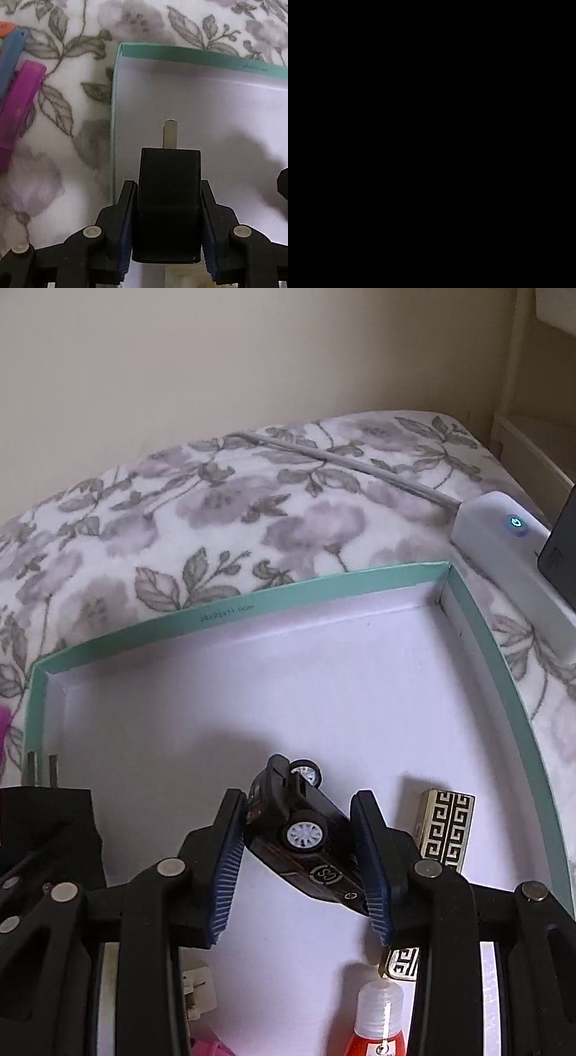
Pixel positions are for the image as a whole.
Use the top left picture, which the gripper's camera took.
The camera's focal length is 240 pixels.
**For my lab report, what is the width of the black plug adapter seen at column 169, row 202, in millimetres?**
~26 mm

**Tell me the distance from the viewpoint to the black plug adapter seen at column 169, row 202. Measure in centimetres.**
~9.4 cm

